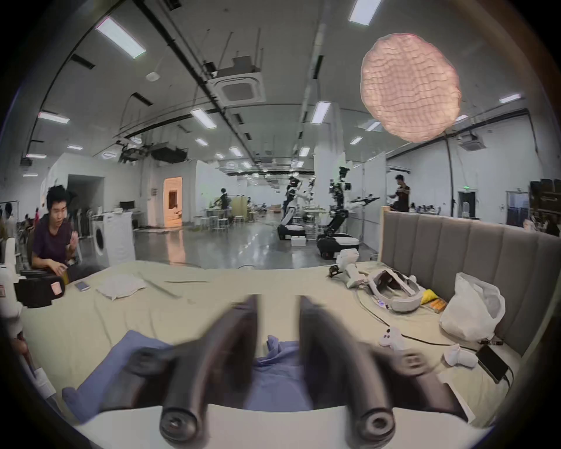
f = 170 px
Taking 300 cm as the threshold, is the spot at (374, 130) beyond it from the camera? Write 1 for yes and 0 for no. 1
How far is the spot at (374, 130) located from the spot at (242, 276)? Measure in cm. 775.4
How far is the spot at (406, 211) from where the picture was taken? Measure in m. 3.147
